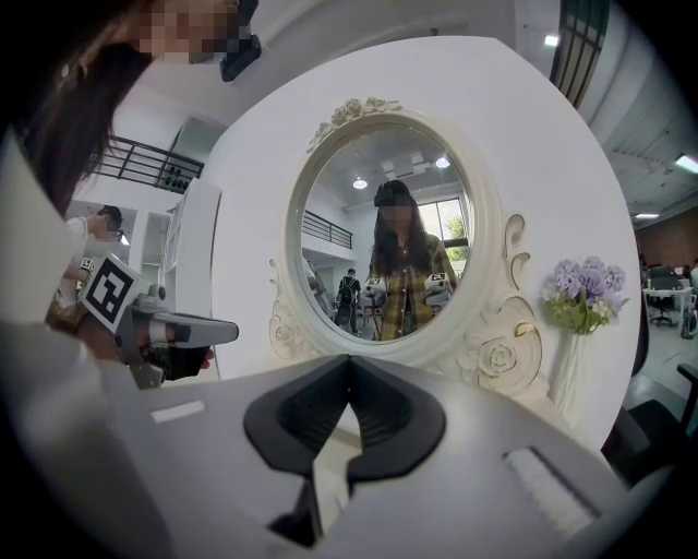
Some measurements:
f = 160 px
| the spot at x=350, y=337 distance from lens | 37.5 cm |
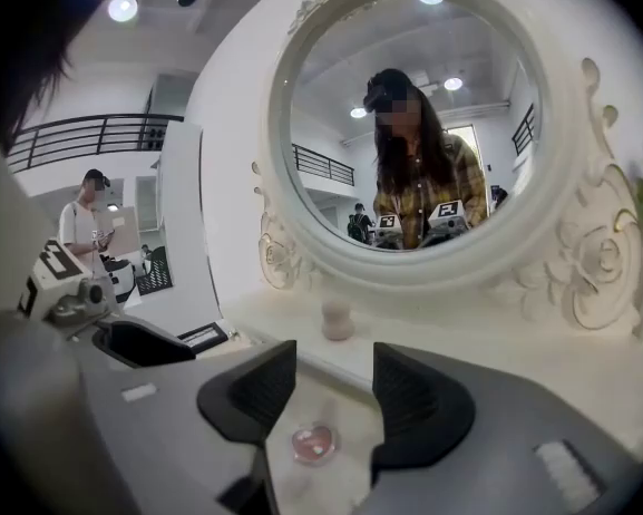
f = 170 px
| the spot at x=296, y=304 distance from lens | 32.8 cm |
